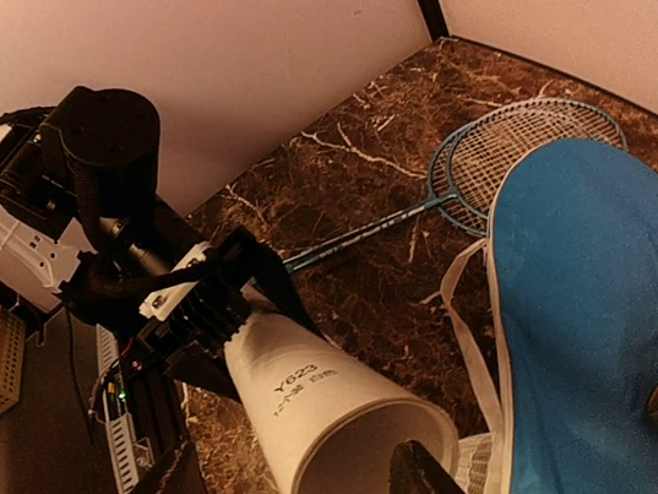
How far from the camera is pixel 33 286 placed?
67.8 centimetres

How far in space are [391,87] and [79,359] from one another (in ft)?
2.32

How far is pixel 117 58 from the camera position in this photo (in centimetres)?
54.5

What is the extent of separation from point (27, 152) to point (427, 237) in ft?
1.33

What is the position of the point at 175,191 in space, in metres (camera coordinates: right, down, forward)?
(-0.275, -0.100, 0.717)

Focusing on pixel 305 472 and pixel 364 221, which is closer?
pixel 305 472

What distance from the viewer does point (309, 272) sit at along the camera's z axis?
51.3 cm

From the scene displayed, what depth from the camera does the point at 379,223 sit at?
48.8cm

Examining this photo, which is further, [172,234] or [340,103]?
[340,103]

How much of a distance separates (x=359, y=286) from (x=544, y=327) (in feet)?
0.70

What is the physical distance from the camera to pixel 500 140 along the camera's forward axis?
1.629ft

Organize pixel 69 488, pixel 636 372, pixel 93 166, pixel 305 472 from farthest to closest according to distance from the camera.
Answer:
pixel 69 488, pixel 636 372, pixel 93 166, pixel 305 472

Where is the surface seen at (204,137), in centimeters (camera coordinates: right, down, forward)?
(-21.5, -19.0, 68.9)

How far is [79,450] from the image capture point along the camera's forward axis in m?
0.47

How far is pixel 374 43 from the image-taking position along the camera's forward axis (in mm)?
744

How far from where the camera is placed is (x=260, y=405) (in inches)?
6.61

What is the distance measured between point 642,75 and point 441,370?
0.47 m

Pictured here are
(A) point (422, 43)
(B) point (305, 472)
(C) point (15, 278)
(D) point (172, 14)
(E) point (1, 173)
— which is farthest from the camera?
(A) point (422, 43)

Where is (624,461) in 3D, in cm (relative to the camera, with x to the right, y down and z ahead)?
(22.6, 15.8, 23.5)

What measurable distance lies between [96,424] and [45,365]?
0.23 metres

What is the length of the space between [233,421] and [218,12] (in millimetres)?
592

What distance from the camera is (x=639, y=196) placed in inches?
13.62

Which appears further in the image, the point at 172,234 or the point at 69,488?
the point at 69,488
